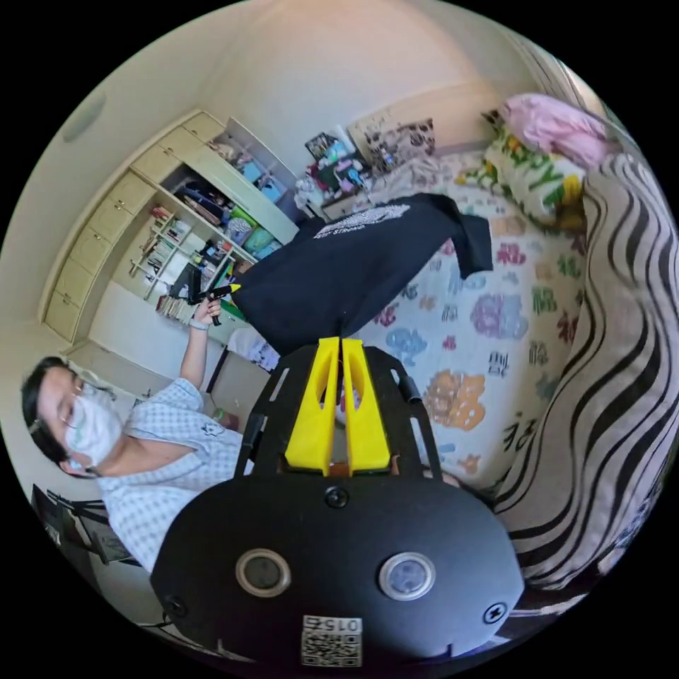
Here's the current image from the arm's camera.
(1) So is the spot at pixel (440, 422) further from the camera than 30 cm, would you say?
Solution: Yep
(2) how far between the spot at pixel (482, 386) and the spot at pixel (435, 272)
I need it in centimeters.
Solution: Approx. 53.2 cm
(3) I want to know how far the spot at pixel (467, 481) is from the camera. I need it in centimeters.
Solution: Approx. 44.2 cm
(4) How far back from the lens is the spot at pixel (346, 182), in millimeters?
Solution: Approx. 1898 mm
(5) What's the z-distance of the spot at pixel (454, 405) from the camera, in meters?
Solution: Approx. 0.553 m
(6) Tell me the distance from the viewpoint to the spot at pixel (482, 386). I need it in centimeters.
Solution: Approx. 52.3 cm
